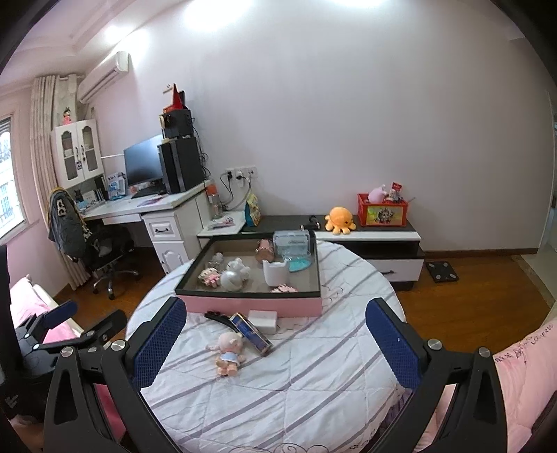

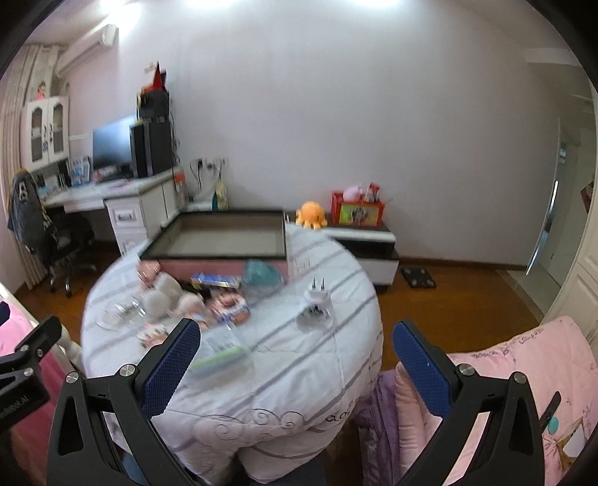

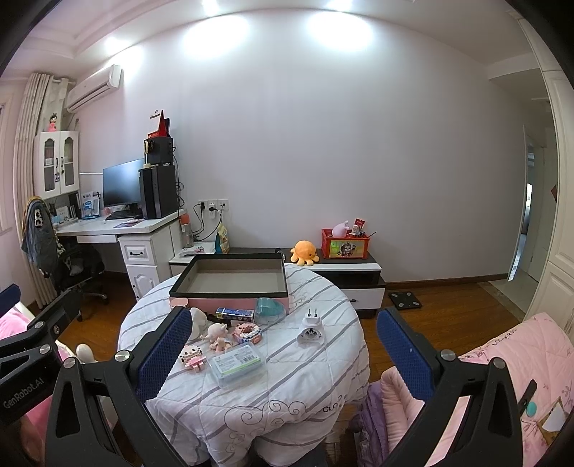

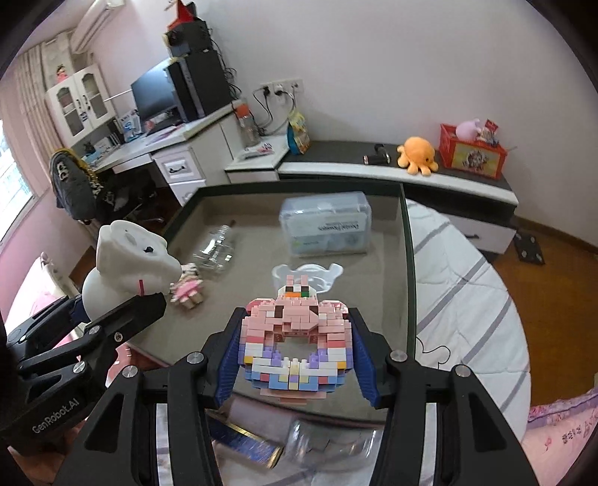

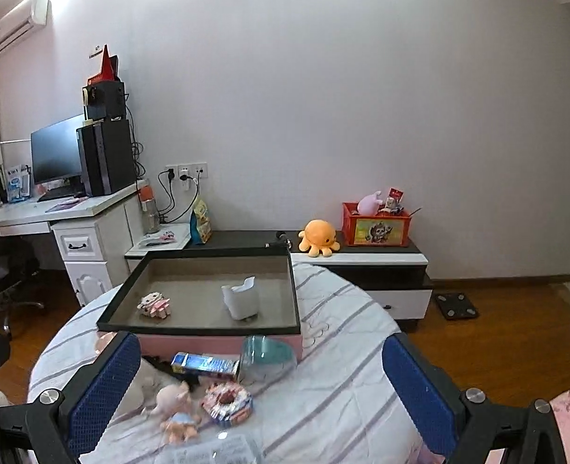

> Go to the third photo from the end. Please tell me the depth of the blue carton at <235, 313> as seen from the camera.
approximately 439 millimetres
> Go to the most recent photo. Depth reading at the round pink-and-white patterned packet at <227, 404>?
approximately 271 millimetres
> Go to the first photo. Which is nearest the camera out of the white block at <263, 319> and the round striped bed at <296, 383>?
the round striped bed
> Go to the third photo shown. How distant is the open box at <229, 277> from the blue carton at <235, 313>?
approximately 228 millimetres
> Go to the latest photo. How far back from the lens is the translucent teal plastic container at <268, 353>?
approximately 317 millimetres
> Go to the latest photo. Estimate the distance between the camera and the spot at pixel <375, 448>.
approximately 221 millimetres
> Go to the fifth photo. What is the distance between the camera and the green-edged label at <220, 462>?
approximately 188 millimetres
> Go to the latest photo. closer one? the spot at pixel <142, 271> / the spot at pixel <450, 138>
the spot at pixel <142, 271>
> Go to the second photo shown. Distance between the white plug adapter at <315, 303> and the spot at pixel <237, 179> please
approximately 1407 millimetres
